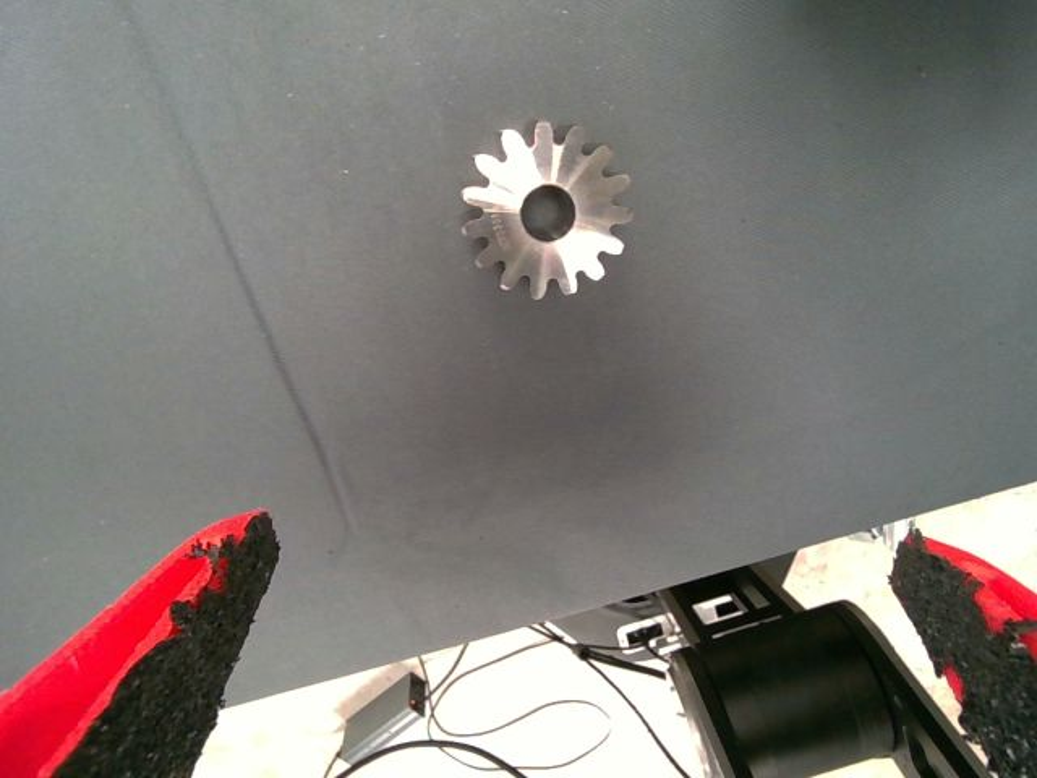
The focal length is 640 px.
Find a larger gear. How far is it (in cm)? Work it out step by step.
Pixel: (548, 213)
Opposite edges: (543, 122), (550, 280)
Apparent size = √((550 − 543)² + (280 − 122)²) = 158 px
Physical size ≈ 4.6 cm
Depth = focal length × physical size ÷ apparent size = 640 × 4.6 ÷ 158 = 18.6 cm
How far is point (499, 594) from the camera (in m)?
0.280
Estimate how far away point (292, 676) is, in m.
0.285
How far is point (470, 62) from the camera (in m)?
0.200
